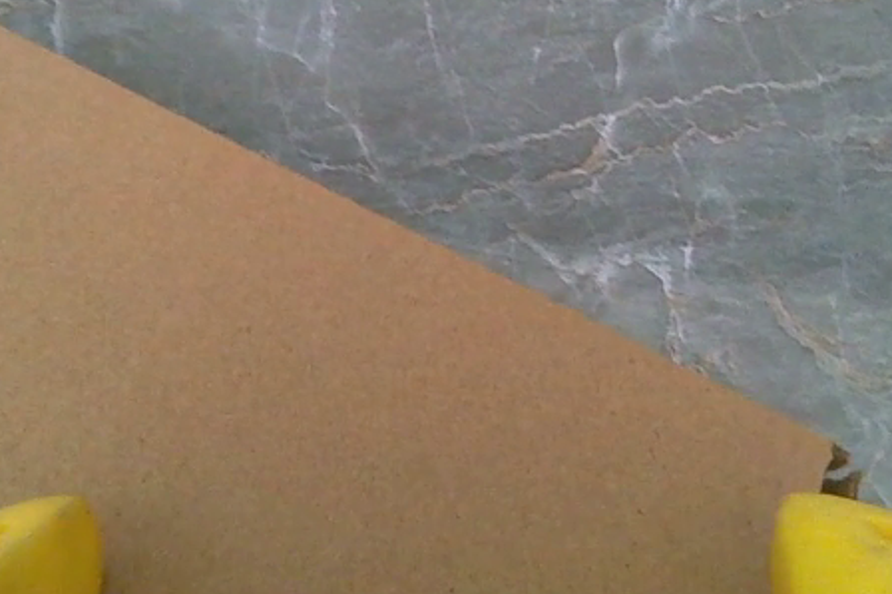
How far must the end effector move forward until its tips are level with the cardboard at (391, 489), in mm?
Something like 13 mm.

